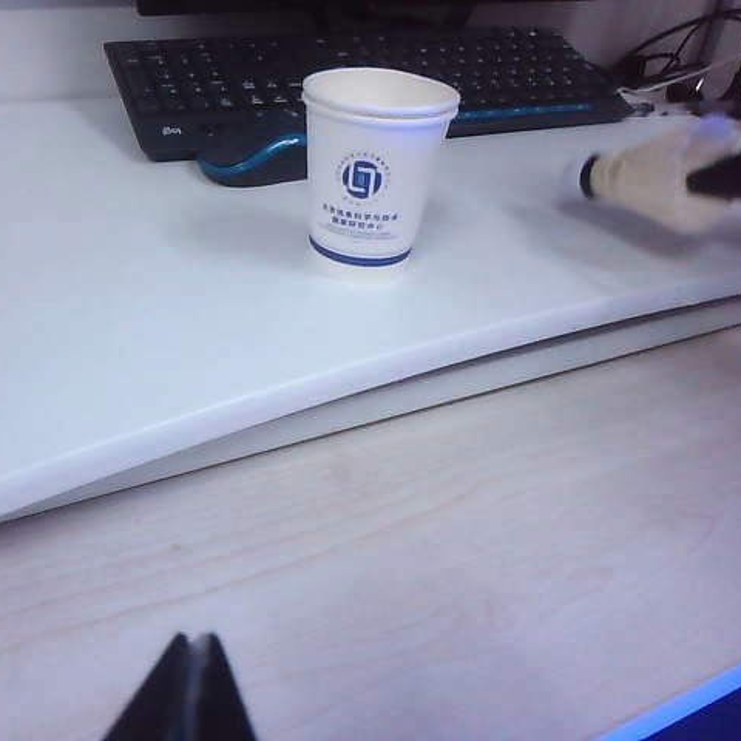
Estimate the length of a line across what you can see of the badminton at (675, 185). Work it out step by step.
Actual size ≈ 5.5 cm
Edge pixels: (659, 137), (692, 232)
Apparent size = √((692 − 659)² + (232 − 137)²) = 101 px
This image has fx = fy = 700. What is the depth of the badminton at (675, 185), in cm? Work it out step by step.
Distance = focal length × actual size / apparent size = 700 × 5.5 / 101 = 38.1 cm
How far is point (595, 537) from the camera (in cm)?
30.0
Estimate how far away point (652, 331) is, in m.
0.402
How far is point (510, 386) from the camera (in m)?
0.384
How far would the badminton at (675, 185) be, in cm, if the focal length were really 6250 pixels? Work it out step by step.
Distance = focal length × actual size / apparent size = 6250 × 5.5 / 101 = 340.3 cm
